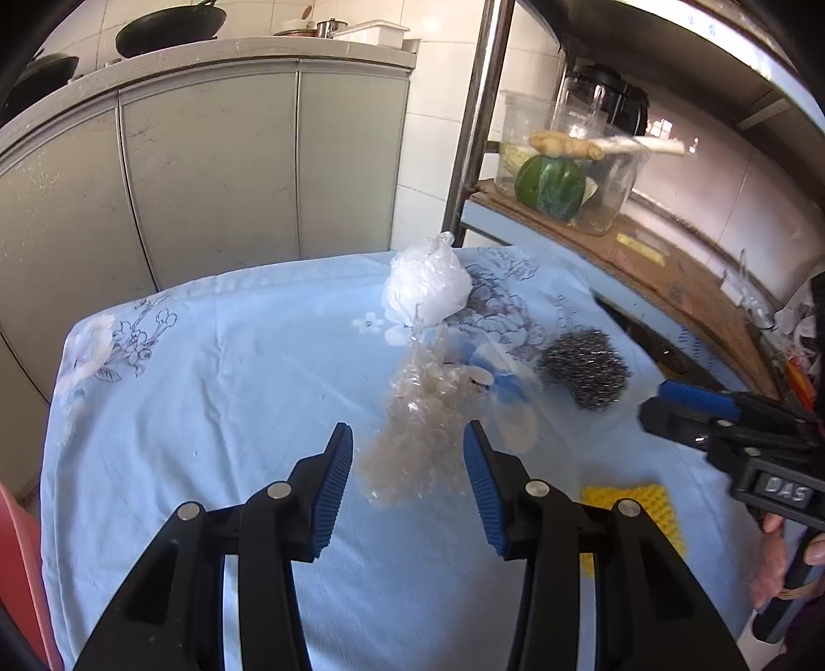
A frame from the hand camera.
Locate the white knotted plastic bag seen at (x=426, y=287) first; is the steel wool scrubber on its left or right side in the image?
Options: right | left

right

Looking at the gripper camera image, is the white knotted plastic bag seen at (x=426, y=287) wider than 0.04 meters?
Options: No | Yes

Yes

